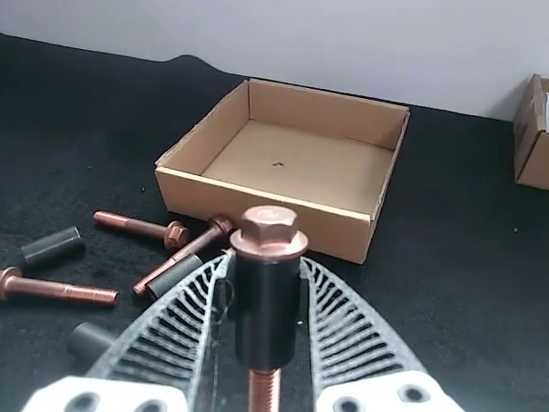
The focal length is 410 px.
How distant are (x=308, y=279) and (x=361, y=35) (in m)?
0.384

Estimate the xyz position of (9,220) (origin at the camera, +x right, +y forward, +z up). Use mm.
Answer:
(-203, 323, -11)

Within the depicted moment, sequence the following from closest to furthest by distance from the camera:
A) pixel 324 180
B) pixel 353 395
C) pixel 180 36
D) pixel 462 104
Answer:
pixel 353 395
pixel 324 180
pixel 462 104
pixel 180 36

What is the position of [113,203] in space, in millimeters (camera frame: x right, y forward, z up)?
(-130, 339, 2)

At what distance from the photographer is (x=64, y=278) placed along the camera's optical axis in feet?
0.919

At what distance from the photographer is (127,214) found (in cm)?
32.9

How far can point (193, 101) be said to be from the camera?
0.479 metres

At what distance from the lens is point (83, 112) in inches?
18.05

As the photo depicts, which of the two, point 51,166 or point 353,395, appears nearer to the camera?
point 353,395

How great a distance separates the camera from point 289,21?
45.2cm

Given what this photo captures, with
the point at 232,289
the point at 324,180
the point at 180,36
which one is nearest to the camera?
the point at 232,289

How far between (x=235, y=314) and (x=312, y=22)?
399mm

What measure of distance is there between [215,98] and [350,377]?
442 mm

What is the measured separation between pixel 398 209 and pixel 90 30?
48.0cm

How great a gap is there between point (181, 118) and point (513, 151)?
0.343 meters

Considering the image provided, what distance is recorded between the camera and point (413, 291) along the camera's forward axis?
27.1cm

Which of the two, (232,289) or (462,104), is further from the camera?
(462,104)

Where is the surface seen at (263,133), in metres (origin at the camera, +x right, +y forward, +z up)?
(-0.011, 0.417, 0.074)

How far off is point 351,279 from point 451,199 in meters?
0.132

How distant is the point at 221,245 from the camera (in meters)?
0.301

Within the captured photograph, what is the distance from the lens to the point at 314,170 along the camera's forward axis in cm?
37.5

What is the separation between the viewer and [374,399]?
7.5cm
